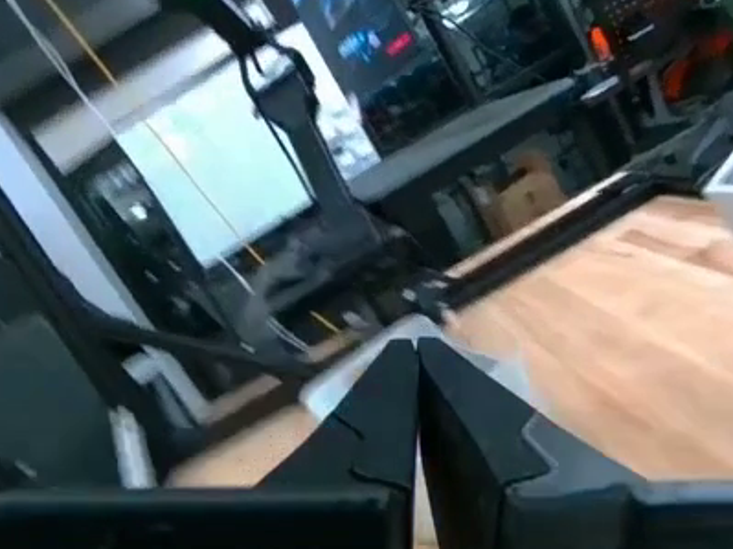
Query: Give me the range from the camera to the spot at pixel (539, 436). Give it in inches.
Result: approx. 2.7 in
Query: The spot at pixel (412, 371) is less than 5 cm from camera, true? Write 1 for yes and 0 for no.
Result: 0
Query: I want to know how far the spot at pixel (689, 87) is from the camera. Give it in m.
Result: approx. 2.591 m
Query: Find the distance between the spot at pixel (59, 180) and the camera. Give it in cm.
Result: approx. 375.5 cm
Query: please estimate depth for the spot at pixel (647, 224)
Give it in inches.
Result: approx. 27.2 in
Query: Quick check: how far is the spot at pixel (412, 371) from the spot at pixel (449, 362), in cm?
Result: approx. 0.7 cm
